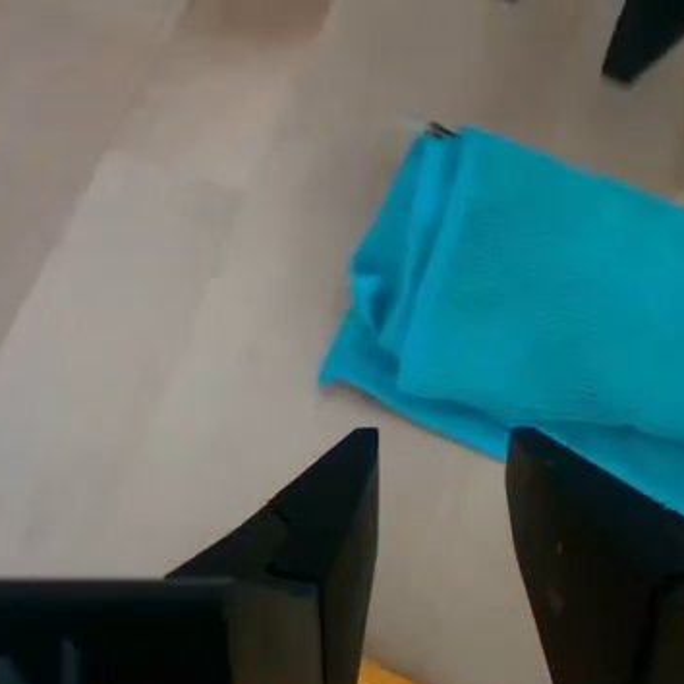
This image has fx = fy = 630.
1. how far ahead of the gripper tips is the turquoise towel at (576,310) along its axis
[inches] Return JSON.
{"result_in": 2.9}
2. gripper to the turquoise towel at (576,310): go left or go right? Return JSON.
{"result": "right"}
